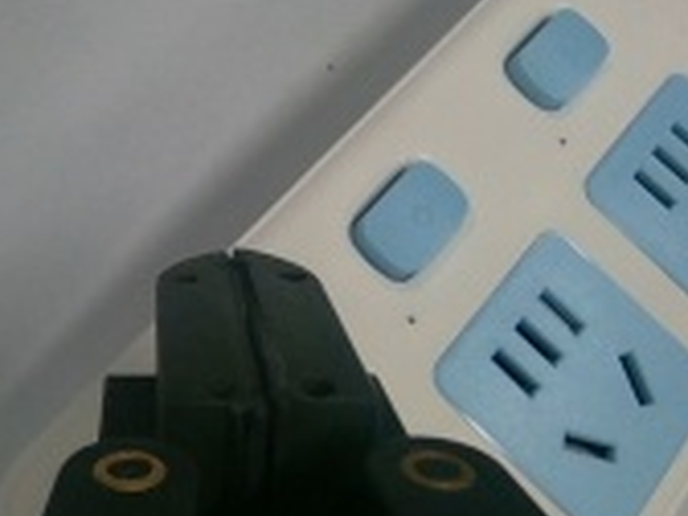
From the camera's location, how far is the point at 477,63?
0.497 feet

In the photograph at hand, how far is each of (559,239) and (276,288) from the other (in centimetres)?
6.4

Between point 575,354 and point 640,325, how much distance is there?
12 millimetres

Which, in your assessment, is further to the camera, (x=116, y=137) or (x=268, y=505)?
(x=116, y=137)

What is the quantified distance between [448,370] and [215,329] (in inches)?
2.03

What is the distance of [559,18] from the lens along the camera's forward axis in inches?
6.24

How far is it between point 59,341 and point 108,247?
0.02 m

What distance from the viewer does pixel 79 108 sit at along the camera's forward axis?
0.503 ft

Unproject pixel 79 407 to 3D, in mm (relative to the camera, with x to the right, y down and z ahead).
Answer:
(-29, 17, 96)

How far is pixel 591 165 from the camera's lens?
153 mm

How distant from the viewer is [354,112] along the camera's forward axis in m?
0.17

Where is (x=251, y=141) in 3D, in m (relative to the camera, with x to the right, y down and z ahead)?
(-0.017, -0.021, 0.164)

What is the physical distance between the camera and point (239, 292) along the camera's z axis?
3.80 inches

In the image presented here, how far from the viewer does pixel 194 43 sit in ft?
0.55

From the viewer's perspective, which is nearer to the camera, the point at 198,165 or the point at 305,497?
the point at 305,497

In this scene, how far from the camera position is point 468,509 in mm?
70

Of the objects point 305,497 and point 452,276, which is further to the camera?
point 452,276

